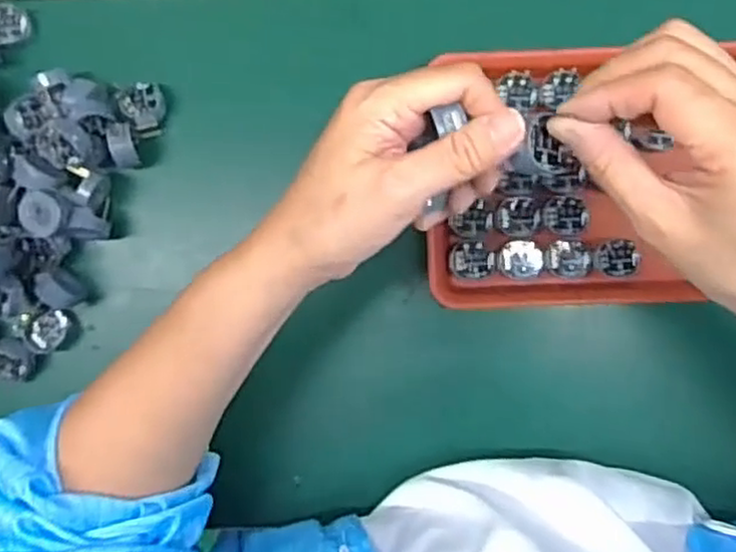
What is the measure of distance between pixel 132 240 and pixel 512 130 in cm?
30.3

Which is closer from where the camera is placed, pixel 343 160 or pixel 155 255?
pixel 343 160

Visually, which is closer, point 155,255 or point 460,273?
point 460,273

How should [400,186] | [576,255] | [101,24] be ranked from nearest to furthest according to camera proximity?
[400,186] → [576,255] → [101,24]

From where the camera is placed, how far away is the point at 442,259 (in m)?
0.443

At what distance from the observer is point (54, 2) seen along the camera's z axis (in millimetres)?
484

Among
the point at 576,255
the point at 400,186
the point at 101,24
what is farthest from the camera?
the point at 101,24

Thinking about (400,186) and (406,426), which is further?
(406,426)

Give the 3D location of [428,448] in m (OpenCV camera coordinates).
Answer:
(0.039, 0.105, 0.450)

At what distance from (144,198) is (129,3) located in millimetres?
131

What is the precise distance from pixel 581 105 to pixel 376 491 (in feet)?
0.910

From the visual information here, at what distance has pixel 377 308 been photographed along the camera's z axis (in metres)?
0.460

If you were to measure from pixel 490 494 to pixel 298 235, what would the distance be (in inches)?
6.85

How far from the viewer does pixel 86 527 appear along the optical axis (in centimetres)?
35.5

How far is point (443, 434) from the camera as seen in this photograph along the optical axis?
44.9 centimetres

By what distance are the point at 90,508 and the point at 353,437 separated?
15.7 centimetres

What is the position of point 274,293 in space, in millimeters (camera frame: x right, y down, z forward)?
(-39, 7, 319)

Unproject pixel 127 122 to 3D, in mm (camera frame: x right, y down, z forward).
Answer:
(-150, -97, 463)

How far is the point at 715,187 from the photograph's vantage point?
0.829 ft

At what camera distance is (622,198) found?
28.2 cm

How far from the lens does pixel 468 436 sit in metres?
0.447

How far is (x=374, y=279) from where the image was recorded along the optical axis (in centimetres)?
46.1

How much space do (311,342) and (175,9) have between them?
0.793 feet
